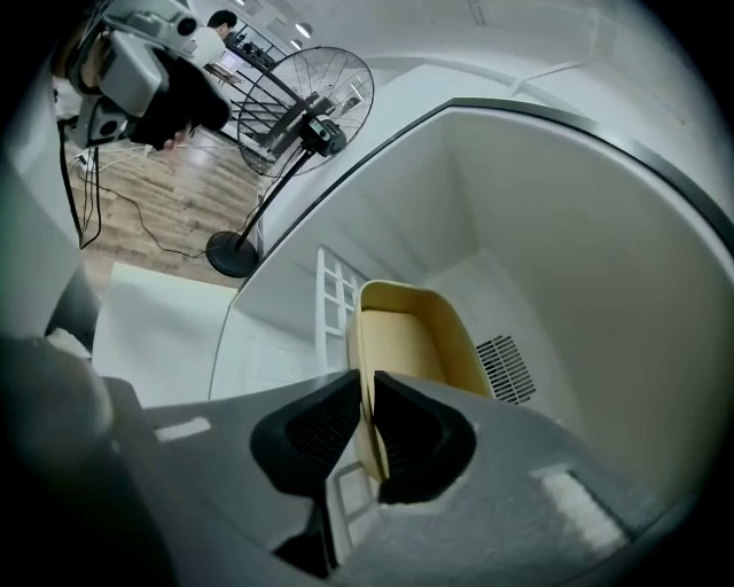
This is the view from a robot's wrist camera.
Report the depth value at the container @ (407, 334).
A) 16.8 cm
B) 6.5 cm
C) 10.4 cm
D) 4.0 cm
A
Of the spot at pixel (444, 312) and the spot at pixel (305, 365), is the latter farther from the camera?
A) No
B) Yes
B
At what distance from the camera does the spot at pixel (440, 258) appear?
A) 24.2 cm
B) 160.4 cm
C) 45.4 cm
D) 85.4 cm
A
